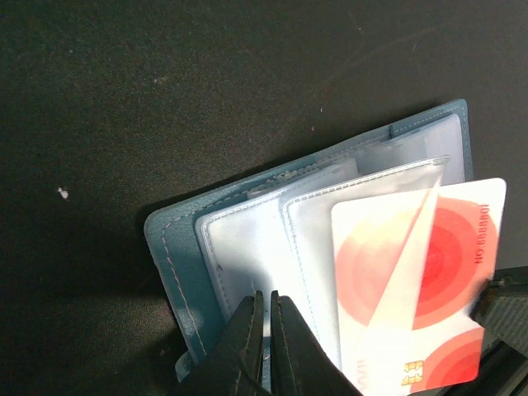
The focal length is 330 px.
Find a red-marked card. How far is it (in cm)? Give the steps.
Position in the image: (415, 261)
Endpoints: (337, 294), (481, 284)
Span in pixels = √((481 - 337)² + (294 - 284)²) = 144 px
Real span ≈ 4.9 cm
Depth = focal length · real span / span in pixels = 330 · 4.9 / 144 = 11.2 cm
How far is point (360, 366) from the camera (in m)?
0.115
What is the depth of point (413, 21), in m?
0.140
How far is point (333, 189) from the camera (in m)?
0.098
